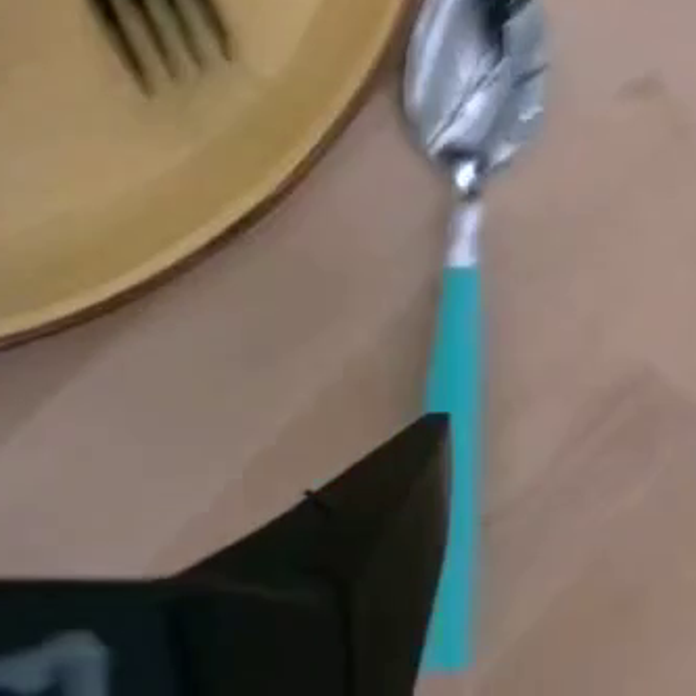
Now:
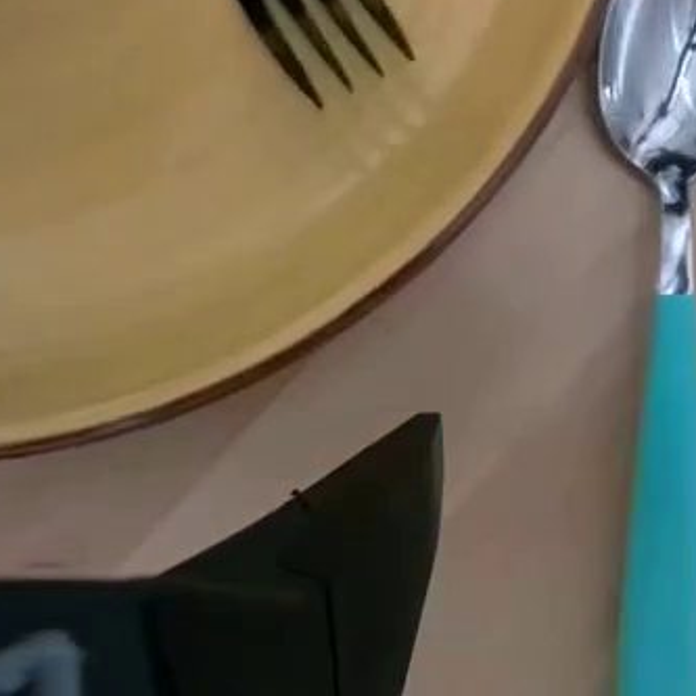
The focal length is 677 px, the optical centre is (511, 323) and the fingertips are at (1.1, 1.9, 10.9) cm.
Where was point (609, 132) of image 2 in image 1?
[412, 130]
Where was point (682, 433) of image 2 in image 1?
[458, 384]
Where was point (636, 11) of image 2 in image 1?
[437, 33]
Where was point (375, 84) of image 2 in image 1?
[201, 78]
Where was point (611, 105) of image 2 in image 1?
[414, 108]
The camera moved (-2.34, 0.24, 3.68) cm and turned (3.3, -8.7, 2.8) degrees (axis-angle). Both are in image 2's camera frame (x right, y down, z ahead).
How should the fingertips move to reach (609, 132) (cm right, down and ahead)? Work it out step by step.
Match in image 1: (412, 130)
Lens distortion: small
With the camera's turn undone = (412, 130) rotated by (-3.3, 8.7, -2.8) degrees = (508, 176)
Parallax in x = 508 - 609 = -101 px
Pixels from centre = 508 - 511 = -3 px
Depth = (focal length * move right - pixels from centre * move ahead) / parallax = (677 * (-2.34) - (-3) * 3.68) / (-101) = (-1584.18 - (-11.04)) / (-101) = -1573.14 / (-101) = 15.6 cm
Right of the camera = (x - centre x) * depth / focal length = (609 - 511) * 15.6 / 677 = 2.3 cm
Down from the camera = (y - centre y) * depth / focal length = (132 - 323) * 15.6 / 677 = -4.4 cm
Offset = (right, down, depth) - fingertips = (2.3, -4.4, 15.6) - (1.1, 1.9, 10.9) = (1.2, -6.3, 4.7) cm
If I closed now, would that point be between the fingertips? no
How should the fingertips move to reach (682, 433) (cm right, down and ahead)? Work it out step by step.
Match in image 1: (458, 384)
Lens distortion: small
With the camera's turn undone = (458, 384) rotated by (-3.3, 8.7, -2.8) degrees = (565, 424)
Parallax in x = 565 - 682 = -117 px
Pixels from centre = 565 - 511 = 54 px
Depth = (focal length * move right - pixels from centre * move ahead) / parallax = (677 * (-2.34) - 54 * 3.68) / (-117) = (-1584.18 - 198.72) / (-117) = -1782.9 / (-117) = 15.2 cm
Right of the camera = (x - centre x) * depth / focal length = (682 - 511) * 15.2 / 677 = 3.8 cm
Down from the camera = (y - centre y) * depth / focal length = (433 - 323) * 15.2 / 677 = 2.5 cm
Offset = (right, down, depth) - fingertips = (3.8, 2.5, 15.2) - (1.1, 1.9, 10.9) = (2.7, 0.6, 4.3) cm
If I closed now, would that point be between the fingertips? no
